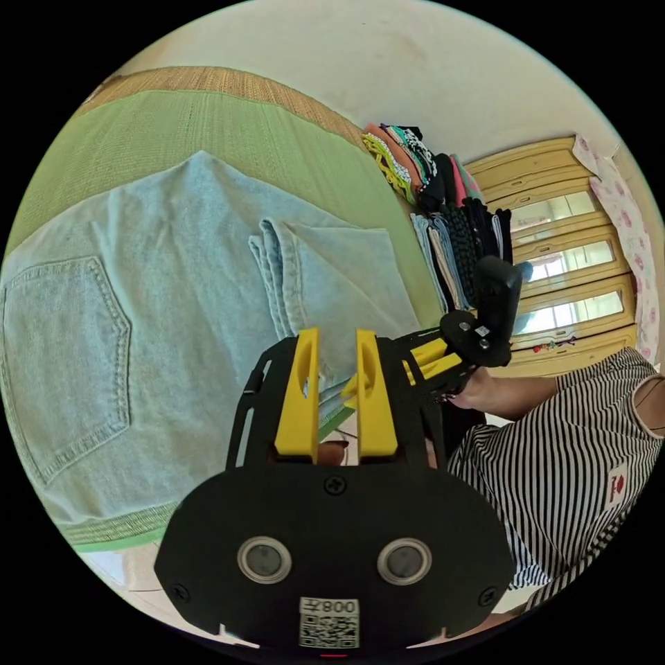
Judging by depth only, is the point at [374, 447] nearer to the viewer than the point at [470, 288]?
yes
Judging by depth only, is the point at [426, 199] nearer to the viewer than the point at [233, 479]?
no
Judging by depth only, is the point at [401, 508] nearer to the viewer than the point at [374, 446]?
yes
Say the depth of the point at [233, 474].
1.9 in
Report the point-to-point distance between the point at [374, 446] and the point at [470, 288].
32.9 in
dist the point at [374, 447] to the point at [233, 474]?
1.9 in
